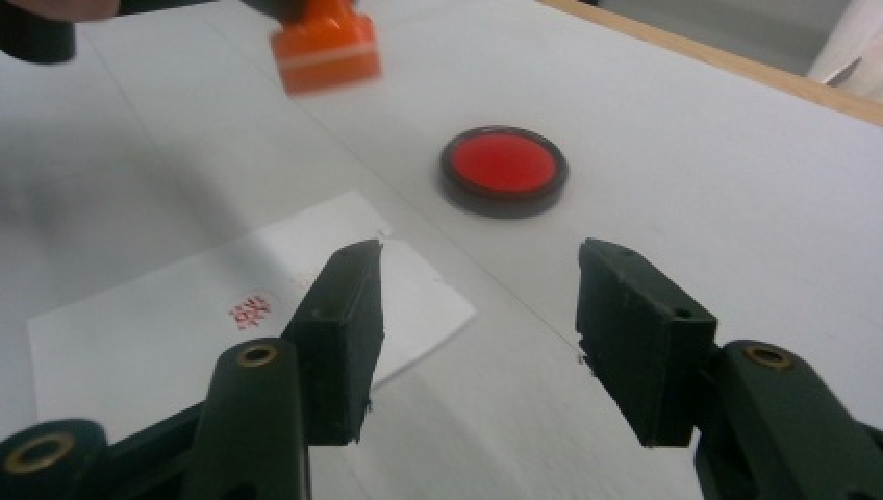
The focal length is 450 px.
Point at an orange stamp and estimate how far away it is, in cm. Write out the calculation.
Pixel: (323, 46)
Edges: (273, 54), (373, 32)
Size in pixels = √((373 − 273)² + (54 − 32)²) = 102 px
Physical size ≈ 2.5 cm
Depth = focal length × physical size ÷ size in pixels = 450 × 2.5 ÷ 102 = 11.0 cm
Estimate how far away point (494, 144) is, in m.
0.253
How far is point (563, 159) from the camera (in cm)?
24.2
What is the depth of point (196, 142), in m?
0.271
